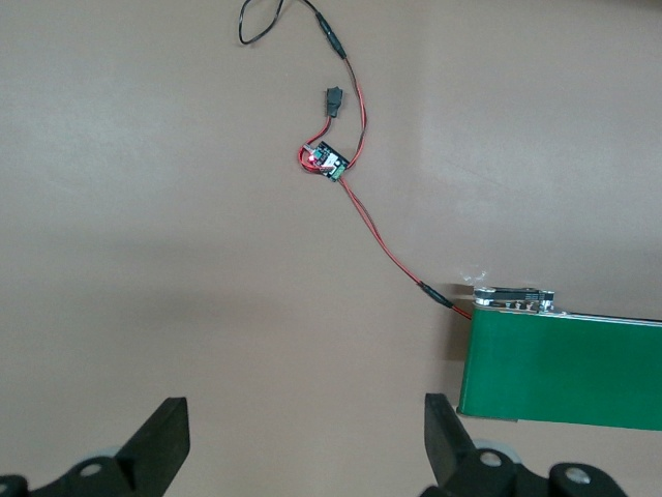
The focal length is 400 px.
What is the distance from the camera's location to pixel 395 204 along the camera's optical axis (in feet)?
1.88

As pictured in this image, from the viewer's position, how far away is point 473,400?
1.778ft

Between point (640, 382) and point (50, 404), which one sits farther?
point (50, 404)

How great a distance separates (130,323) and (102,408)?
14.3 centimetres

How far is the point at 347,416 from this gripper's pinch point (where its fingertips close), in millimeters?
489

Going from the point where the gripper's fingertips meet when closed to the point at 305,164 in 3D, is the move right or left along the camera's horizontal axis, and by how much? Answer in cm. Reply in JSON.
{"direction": "left", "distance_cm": 2.9}

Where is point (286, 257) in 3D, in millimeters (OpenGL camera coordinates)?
(-70, -6, -580)

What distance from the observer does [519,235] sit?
1.904 feet

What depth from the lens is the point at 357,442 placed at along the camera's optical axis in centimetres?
62.0

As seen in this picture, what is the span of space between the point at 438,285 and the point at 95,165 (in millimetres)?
516

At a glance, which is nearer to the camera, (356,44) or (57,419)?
(356,44)

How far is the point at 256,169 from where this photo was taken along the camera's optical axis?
56.2 centimetres

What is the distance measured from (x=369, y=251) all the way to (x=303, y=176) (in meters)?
0.14

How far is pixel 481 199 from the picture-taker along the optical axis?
0.57 m

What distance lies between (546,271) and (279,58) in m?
0.49

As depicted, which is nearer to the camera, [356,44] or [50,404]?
[356,44]

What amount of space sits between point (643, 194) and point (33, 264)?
887 mm

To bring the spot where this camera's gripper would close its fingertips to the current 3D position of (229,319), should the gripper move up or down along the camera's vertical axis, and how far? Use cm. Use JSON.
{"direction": "down", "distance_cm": 3.6}

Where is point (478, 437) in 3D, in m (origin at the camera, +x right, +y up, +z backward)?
(0.225, -0.288, -0.623)

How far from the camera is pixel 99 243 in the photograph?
0.57 m

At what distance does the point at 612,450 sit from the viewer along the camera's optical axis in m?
0.63

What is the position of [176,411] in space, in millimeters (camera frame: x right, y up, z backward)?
(-55, -55, -138)

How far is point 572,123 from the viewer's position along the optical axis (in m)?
0.56

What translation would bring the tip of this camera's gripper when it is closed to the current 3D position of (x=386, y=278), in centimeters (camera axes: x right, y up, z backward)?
(8.6, 2.6, -42.2)

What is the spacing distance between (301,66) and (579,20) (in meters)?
0.38
